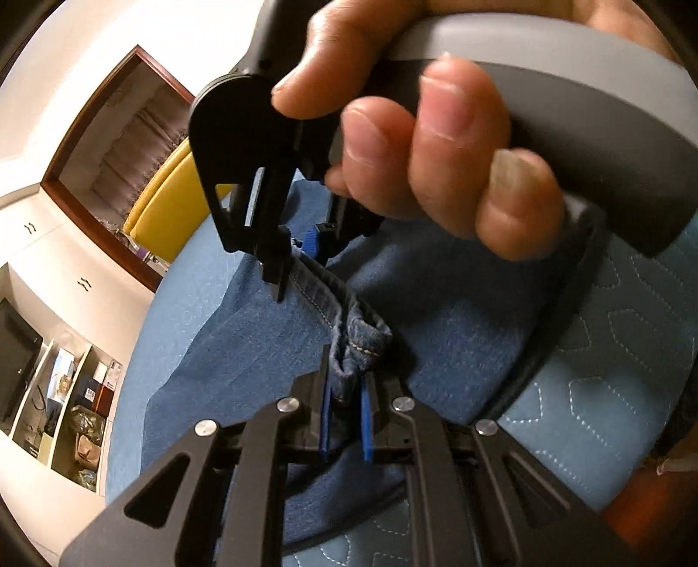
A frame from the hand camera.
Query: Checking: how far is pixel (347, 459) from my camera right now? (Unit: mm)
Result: 98
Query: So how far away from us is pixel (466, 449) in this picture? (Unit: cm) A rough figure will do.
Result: 6
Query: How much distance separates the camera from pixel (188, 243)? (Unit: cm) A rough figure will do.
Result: 121
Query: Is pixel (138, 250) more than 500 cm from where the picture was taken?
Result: no
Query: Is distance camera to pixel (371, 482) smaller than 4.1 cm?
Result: no
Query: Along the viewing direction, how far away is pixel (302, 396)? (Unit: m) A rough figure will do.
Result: 0.09
